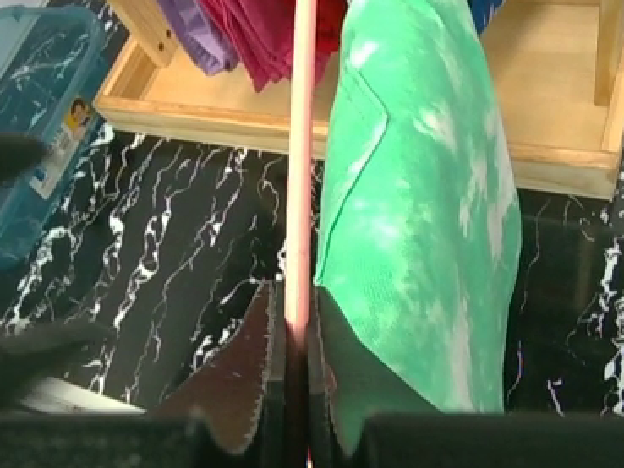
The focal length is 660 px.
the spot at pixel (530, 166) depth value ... 580 millimeters
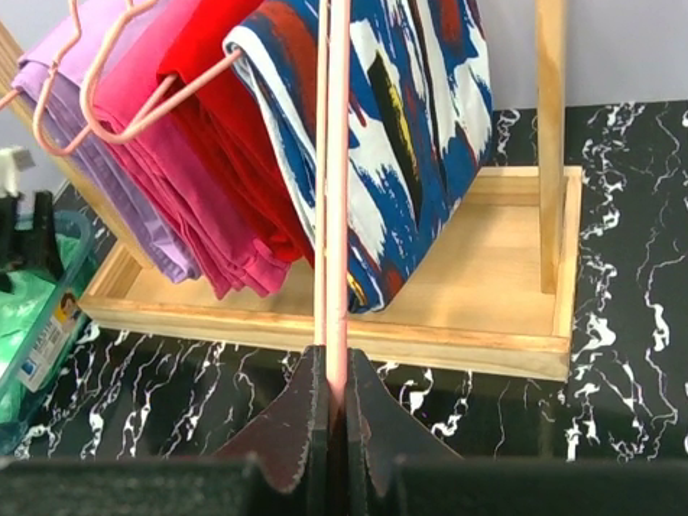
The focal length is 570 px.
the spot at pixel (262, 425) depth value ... 91 millimeters
